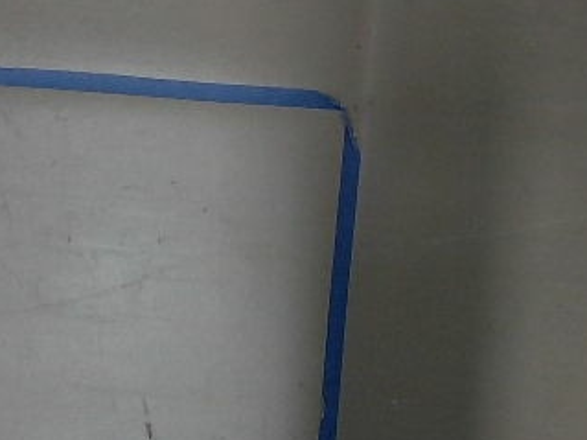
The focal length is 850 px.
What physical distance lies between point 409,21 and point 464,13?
1.17 inches

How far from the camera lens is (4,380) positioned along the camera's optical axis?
1.610 feet

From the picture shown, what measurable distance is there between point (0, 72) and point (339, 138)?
183mm

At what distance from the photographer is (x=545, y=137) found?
461 mm

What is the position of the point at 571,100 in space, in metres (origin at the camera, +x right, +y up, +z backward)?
(0.151, 0.065, -0.456)

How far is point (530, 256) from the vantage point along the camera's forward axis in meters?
0.475

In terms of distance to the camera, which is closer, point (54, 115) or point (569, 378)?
point (54, 115)

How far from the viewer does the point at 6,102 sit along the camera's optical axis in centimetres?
45.7

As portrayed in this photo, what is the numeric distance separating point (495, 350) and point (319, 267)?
0.112m

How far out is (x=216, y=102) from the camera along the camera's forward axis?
17.98 inches

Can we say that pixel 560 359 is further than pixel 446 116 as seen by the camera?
Yes

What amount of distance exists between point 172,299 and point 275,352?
0.065 metres

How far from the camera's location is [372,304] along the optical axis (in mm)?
482

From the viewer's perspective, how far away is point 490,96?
456mm

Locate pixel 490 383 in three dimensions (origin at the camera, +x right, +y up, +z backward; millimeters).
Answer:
(113, -94, -492)

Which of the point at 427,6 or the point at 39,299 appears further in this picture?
the point at 39,299

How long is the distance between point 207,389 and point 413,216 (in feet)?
0.501

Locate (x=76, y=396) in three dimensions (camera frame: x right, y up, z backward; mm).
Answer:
(-122, -99, -493)

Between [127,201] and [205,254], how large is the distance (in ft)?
0.168

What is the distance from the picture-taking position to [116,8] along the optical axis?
44.7cm

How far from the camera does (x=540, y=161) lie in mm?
464
